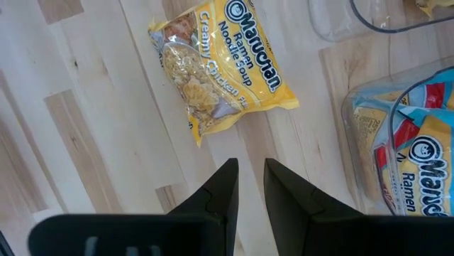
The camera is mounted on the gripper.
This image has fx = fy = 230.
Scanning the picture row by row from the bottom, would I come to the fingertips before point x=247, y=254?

No.

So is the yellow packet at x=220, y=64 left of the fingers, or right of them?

It's left for the yellow packet at x=220, y=64.

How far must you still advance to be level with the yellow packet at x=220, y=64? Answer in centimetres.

About 14.9 centimetres, forward only.

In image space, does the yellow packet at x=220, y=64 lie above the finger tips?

Yes.

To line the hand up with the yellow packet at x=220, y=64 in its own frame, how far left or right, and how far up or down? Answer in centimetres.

Move the gripper 2.0 centimetres to the left and 3.6 centimetres up.

